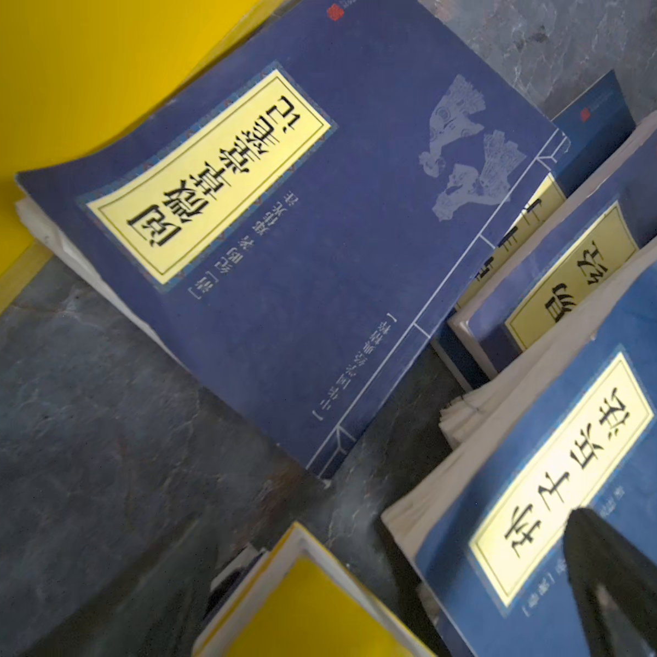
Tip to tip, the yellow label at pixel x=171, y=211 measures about 8.9 centimeters.
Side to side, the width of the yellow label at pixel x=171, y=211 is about 3.3 centimeters.
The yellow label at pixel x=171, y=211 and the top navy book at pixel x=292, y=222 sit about 4.2 centimeters from each other.
